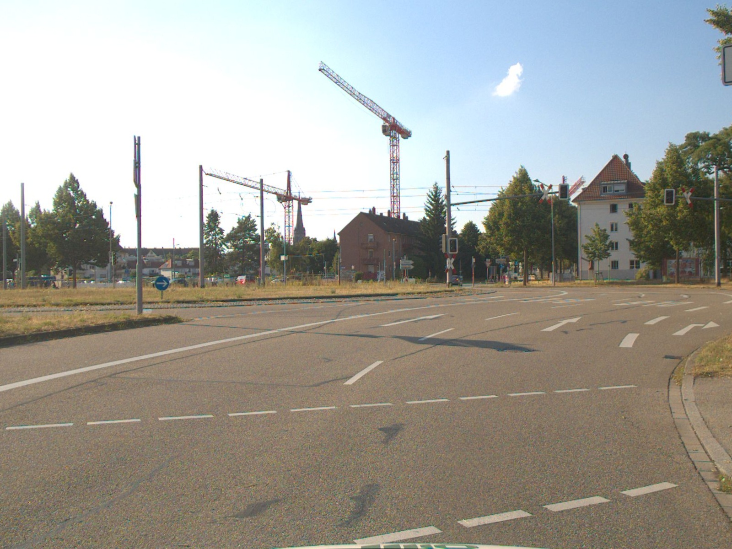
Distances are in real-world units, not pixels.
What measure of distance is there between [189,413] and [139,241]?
14.5 metres

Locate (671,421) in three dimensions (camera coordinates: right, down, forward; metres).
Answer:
(3.15, 1.44, 7.57)

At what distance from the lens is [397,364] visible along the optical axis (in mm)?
12055

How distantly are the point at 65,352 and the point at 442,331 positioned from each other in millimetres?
8560

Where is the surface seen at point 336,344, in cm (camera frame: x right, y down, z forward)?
(-60, 139, 1547)

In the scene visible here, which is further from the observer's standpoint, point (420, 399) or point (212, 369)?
point (212, 369)

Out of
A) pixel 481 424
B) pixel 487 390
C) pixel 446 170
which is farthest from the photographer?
pixel 446 170

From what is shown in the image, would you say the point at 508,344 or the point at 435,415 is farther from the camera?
the point at 508,344

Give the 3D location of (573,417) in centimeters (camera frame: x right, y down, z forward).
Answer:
(219, 144, 777)

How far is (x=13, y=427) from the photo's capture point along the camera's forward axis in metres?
7.29

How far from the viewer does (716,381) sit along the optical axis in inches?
391

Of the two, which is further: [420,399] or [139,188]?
[139,188]

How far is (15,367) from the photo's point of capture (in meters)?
11.8

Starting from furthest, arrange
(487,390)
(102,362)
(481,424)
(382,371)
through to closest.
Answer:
(102,362) → (382,371) → (487,390) → (481,424)

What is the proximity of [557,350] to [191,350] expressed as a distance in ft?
23.0

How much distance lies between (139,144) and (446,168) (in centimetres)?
2948

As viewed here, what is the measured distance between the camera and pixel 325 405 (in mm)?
8459

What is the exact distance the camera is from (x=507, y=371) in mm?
11343

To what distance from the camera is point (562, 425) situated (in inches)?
292

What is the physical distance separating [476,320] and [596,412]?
13.2 meters

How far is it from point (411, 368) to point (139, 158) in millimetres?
13269

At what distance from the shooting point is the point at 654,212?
60.4 m

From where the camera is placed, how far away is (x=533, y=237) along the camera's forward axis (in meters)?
75.9
